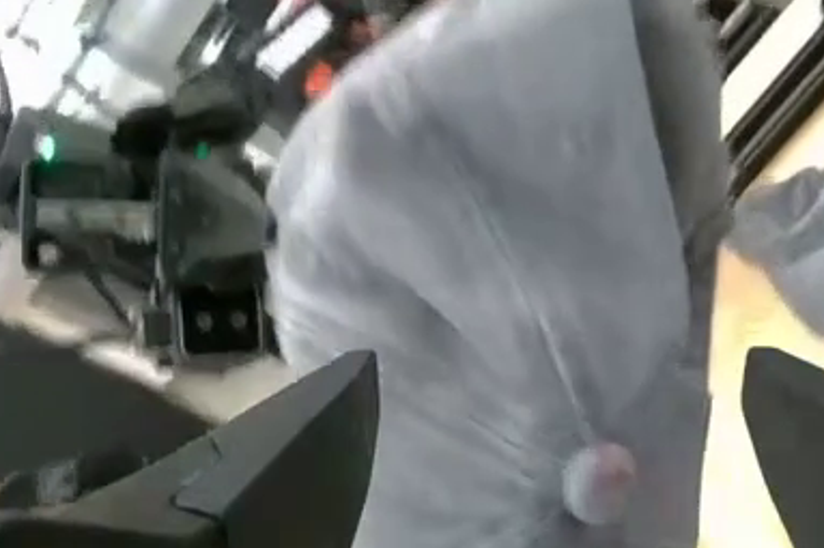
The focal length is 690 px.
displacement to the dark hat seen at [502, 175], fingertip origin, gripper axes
Left 0.8 cm, up 1.7 cm and forward 6.3 cm.
